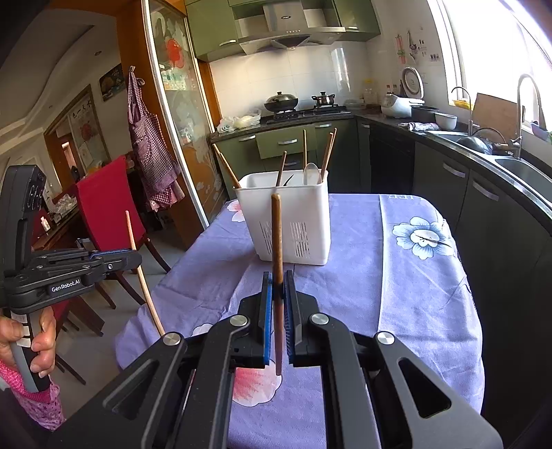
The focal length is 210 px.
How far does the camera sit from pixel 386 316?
25.2cm

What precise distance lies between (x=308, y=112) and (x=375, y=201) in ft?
5.265

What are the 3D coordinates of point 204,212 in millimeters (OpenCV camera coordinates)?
(-505, -110, 1487)

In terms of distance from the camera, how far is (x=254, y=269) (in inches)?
15.52

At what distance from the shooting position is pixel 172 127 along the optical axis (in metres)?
1.072

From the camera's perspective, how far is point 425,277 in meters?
0.282

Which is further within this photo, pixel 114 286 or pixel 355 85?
pixel 355 85

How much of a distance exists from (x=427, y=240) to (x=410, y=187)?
0.808m

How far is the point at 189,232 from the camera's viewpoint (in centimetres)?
157.5

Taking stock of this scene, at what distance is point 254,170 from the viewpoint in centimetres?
183.7

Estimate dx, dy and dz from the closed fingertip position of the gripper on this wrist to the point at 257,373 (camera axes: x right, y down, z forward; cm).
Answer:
(-2.3, 15.1, 9.8)

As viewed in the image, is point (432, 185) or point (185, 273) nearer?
point (185, 273)

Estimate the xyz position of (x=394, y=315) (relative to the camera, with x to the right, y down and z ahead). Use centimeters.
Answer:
(17.0, 12.4, 24.9)

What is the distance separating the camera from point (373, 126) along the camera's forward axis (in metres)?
1.241

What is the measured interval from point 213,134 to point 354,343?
1.981m

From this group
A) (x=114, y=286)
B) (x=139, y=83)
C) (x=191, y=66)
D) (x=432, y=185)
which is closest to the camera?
(x=432, y=185)

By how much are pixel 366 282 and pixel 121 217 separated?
4.390ft

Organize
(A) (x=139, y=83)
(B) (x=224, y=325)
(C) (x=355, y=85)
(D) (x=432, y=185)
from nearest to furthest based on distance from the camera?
1. (B) (x=224, y=325)
2. (D) (x=432, y=185)
3. (A) (x=139, y=83)
4. (C) (x=355, y=85)

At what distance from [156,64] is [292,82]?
1442 millimetres

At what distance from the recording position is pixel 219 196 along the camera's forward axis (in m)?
1.826

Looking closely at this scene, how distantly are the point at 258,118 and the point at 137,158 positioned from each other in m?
1.169

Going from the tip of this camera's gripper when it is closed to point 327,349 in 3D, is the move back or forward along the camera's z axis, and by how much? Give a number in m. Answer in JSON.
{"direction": "back", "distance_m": 0.065}

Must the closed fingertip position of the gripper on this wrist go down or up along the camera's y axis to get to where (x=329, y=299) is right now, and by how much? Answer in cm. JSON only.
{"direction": "down", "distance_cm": 7.3}

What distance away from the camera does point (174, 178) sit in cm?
125.3

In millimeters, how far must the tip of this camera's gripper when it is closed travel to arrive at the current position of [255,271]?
265

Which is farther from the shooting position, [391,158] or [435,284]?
[391,158]

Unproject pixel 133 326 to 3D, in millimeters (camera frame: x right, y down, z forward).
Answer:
(-269, 188, 309)
